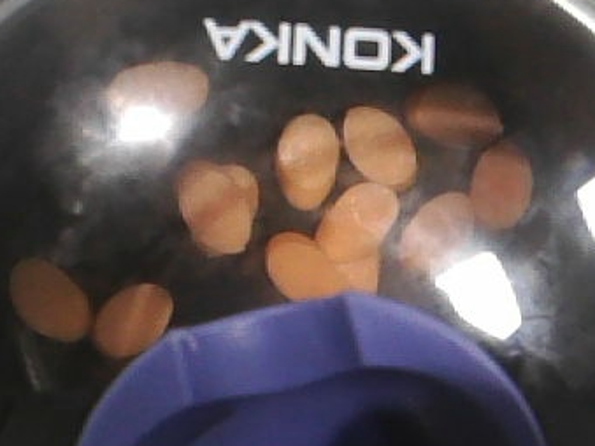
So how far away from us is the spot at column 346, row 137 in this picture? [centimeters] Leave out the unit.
22.1
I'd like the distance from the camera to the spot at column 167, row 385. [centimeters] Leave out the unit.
8.9
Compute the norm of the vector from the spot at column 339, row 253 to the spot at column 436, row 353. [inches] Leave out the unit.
5.5
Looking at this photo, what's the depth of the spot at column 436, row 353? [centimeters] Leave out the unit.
8.9
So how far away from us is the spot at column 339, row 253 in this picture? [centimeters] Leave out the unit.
22.7
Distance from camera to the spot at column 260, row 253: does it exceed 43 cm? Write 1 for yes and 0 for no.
0
